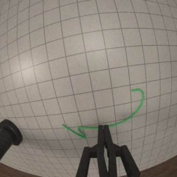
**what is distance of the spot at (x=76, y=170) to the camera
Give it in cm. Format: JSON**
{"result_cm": 25.9}

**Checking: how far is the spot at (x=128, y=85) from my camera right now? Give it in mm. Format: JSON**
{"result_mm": 182}

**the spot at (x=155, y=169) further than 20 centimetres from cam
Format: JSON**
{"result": true}

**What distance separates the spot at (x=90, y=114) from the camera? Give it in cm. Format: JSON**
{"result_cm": 20.1}

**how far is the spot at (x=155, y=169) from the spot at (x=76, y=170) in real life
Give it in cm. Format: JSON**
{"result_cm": 48.0}

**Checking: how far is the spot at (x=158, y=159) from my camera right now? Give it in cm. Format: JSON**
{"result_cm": 24.1}

